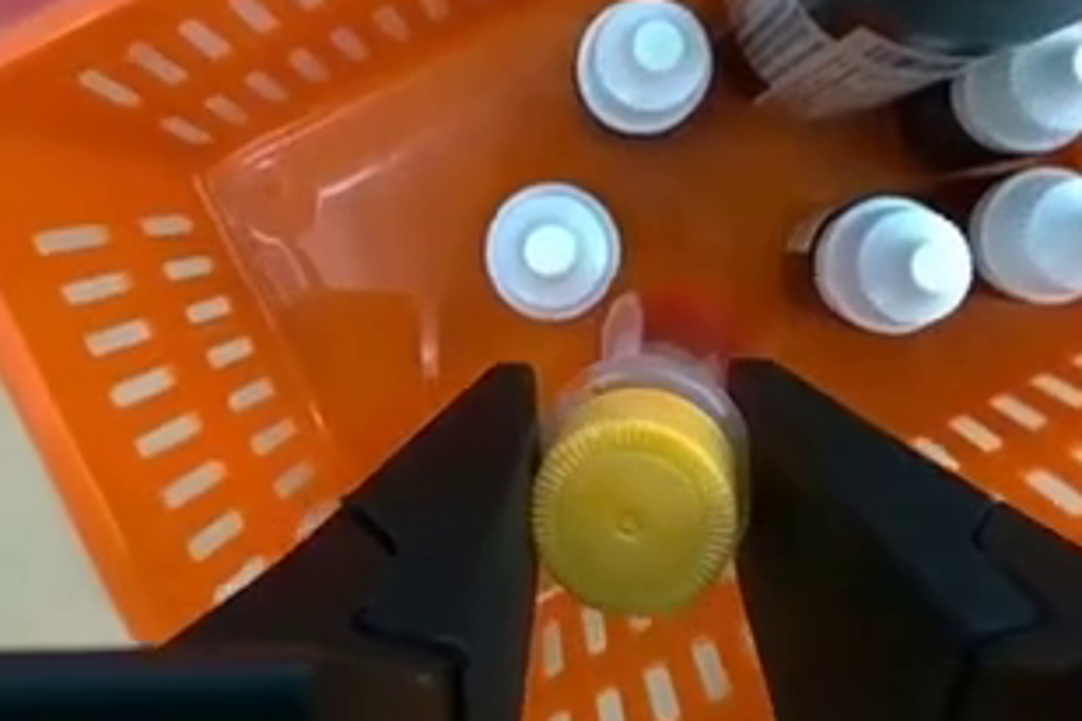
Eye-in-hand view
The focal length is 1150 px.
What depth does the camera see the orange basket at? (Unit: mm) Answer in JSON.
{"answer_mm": 182}
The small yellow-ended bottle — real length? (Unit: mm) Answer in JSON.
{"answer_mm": 22}
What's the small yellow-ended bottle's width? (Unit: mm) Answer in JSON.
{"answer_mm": 15}
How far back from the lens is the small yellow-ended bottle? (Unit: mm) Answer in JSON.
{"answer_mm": 86}
